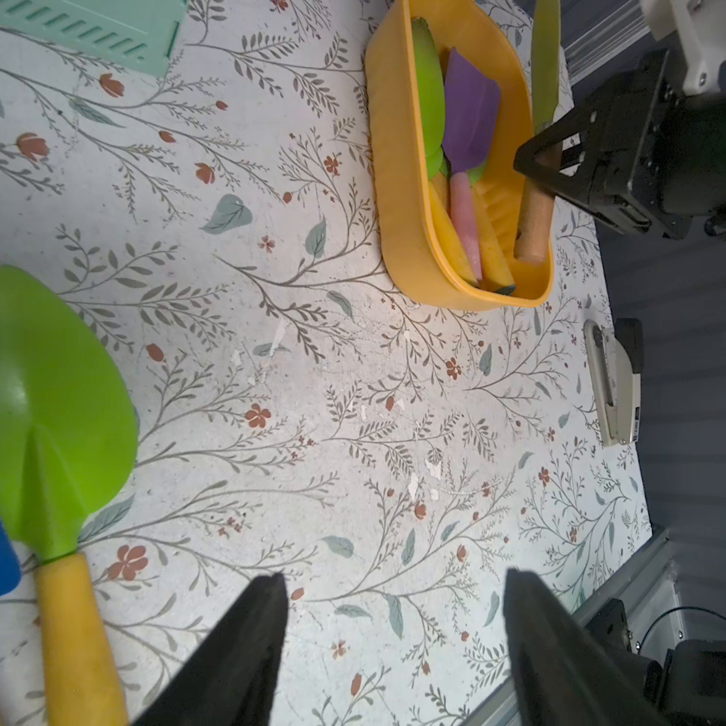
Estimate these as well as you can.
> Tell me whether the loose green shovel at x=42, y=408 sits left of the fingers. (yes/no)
yes
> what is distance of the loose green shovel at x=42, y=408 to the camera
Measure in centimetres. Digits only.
17.0
